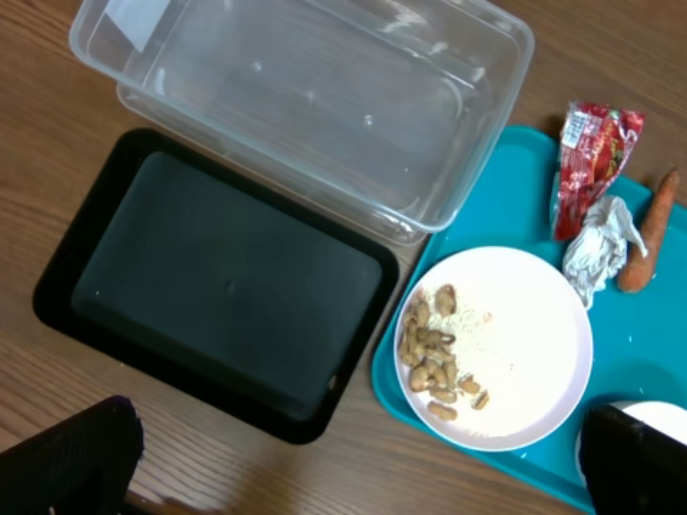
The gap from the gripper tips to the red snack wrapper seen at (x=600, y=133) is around 42.5 centimetres.
